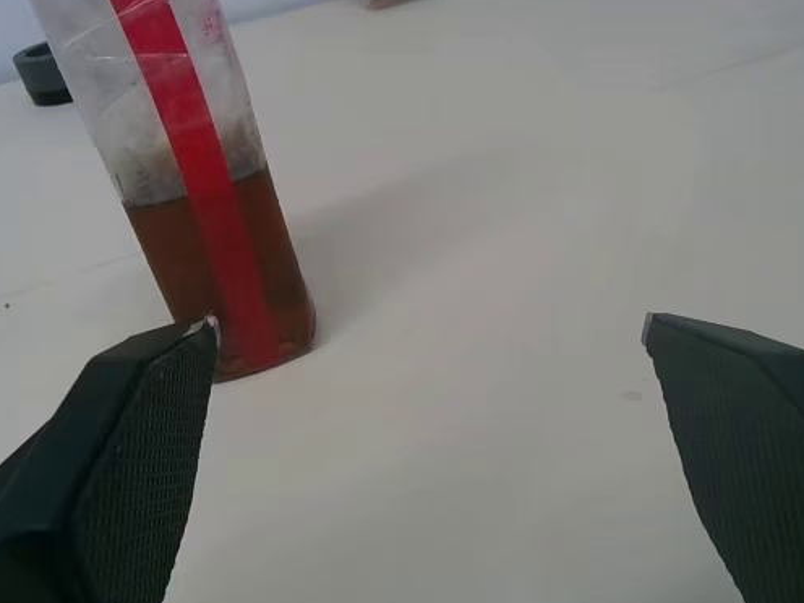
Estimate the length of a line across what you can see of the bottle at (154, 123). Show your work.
Physical size ≈ 4.2 cm
Edges: (98, 149), (245, 82)
Size in pixels = √((245 − 98)² + (149 − 82)²) = 162 px
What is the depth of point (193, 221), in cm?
17.6
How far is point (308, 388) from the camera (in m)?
0.202
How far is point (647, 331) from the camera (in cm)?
10.3
